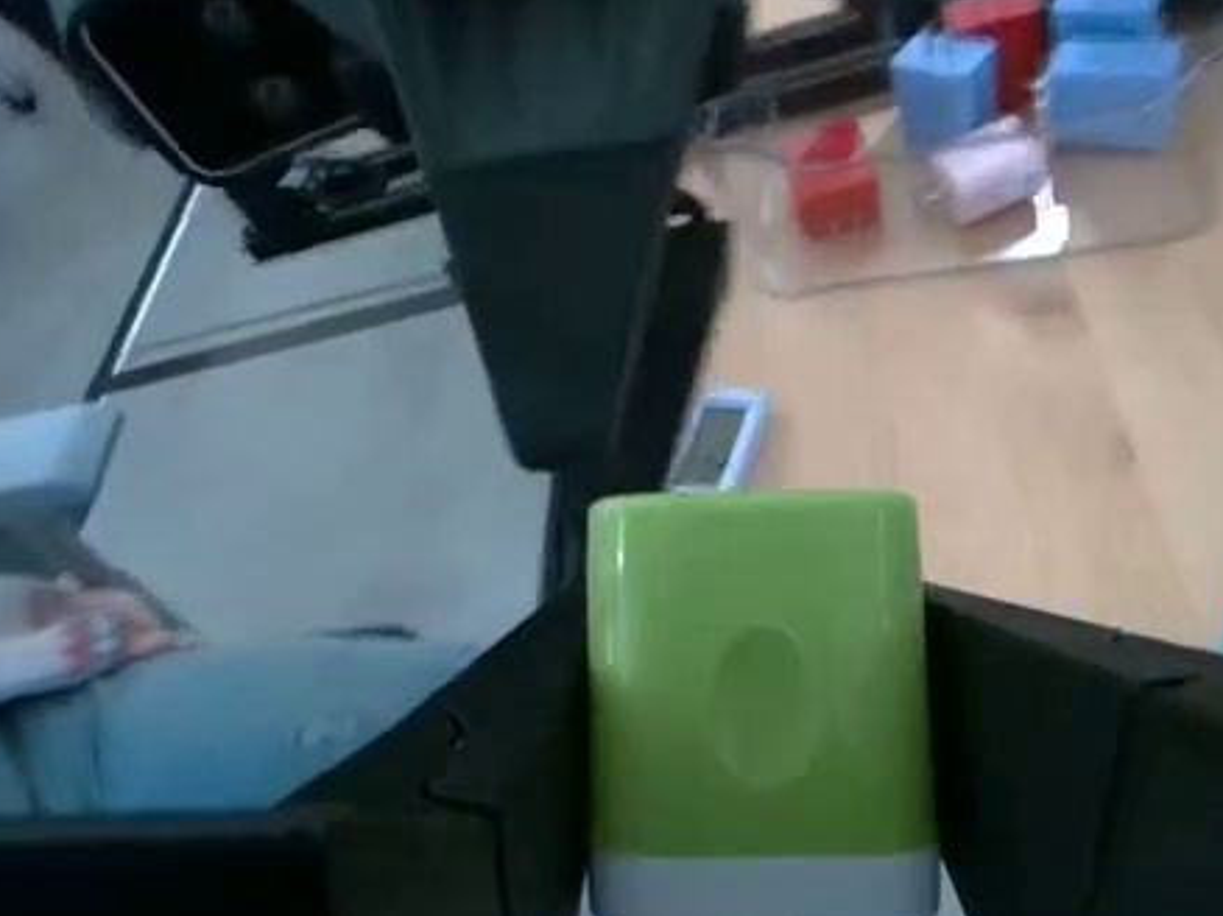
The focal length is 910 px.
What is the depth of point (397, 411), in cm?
177.1
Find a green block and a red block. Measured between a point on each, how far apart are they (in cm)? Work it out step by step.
Green block: at (758, 705), depth: about 8.0 cm
Red block: at (830, 180), depth: about 47.9 cm
Offset in the image plane: about 19.2 cm
Depth offset = 47.9 - 8.0 = 39.9 cm
Distance = sqrt(offset in the image plane^2 + depth offset^2) = sqrt(19.2^2 + 39.9^2) = 44.3 cm
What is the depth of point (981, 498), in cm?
38.3
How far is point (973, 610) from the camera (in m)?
0.09
